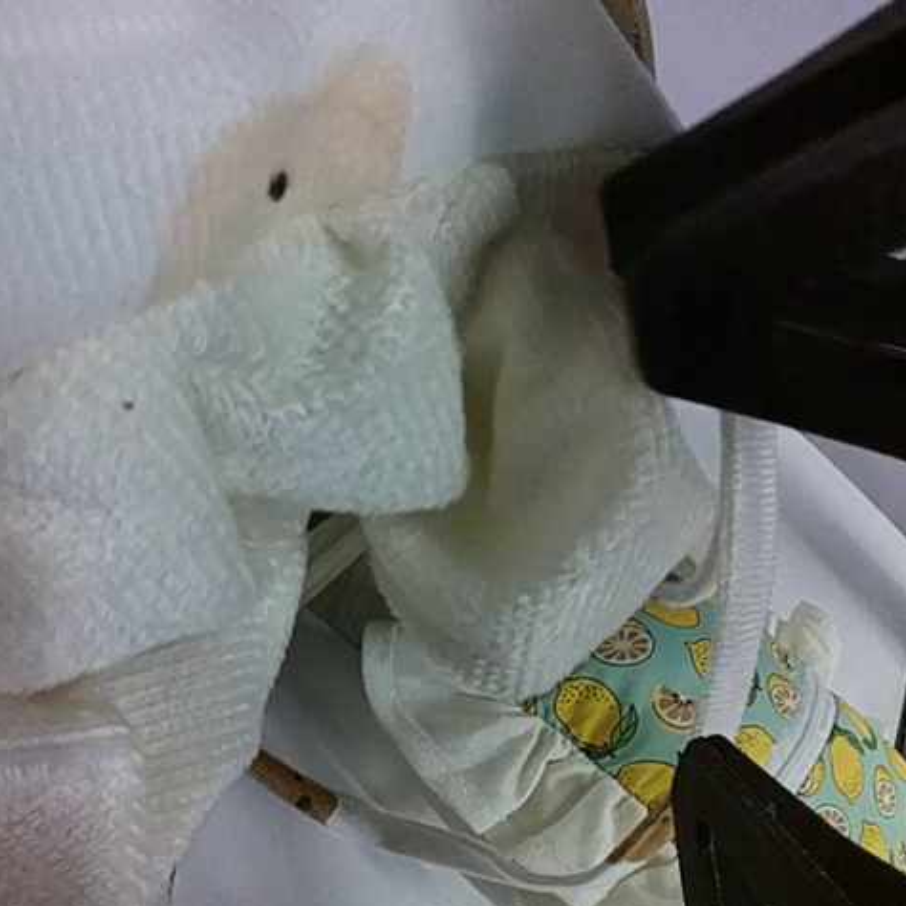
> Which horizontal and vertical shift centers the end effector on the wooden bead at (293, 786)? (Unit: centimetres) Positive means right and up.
[-4.2, -7.8]
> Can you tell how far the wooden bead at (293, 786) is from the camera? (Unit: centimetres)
17.4
